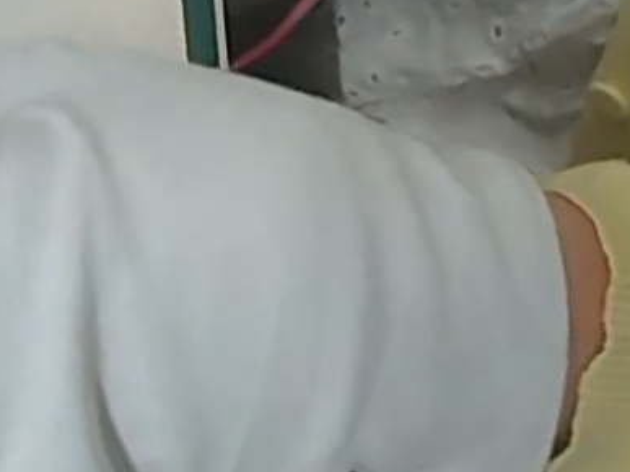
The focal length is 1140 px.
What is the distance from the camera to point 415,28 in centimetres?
36.7

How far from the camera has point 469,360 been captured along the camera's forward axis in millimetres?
195

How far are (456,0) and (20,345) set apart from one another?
222 millimetres

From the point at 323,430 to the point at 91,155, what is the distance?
59mm

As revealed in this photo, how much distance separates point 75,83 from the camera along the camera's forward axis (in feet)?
0.625

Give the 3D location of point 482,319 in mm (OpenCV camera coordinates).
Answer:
(27, 13, 193)

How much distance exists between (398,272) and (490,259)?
1.7 centimetres

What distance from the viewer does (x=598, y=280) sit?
0.665ft

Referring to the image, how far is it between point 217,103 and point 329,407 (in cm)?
5.3

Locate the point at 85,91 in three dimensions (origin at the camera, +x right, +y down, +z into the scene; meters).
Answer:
(-0.038, -0.024, 0.186)

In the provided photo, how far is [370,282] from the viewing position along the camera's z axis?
0.596 feet

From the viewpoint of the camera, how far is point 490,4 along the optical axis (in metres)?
0.335

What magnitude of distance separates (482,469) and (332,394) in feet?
0.115

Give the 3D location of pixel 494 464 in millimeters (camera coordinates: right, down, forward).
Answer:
(30, 39, 205)

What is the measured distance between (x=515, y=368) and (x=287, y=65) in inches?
8.46

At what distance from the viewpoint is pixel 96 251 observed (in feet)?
0.537

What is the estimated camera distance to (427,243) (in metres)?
0.188

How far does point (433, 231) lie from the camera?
0.618 ft
